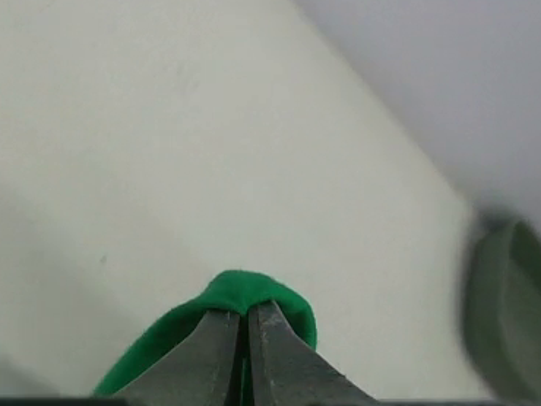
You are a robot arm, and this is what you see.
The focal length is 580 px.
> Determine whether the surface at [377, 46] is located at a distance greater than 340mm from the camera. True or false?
true
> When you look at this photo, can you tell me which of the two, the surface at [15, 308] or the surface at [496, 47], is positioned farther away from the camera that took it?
the surface at [496, 47]
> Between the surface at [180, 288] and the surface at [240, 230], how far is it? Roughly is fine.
93mm
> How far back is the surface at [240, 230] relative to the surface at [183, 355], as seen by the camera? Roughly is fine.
447mm
